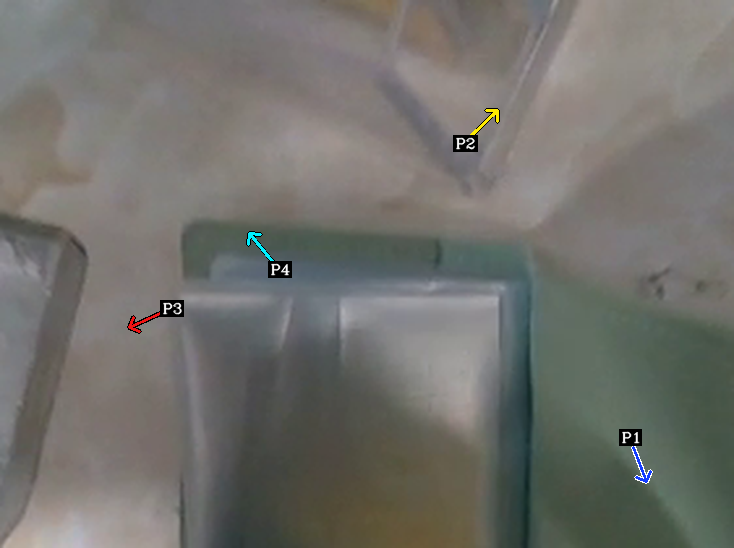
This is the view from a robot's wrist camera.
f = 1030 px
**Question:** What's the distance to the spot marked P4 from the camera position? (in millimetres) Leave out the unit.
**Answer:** 218

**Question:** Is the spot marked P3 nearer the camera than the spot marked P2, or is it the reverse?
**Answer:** spot marked P2

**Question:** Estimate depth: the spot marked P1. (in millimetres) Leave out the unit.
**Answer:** 141

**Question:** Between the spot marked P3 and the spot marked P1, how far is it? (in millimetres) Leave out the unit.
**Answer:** 137

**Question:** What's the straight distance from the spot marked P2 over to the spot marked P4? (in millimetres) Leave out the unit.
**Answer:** 61

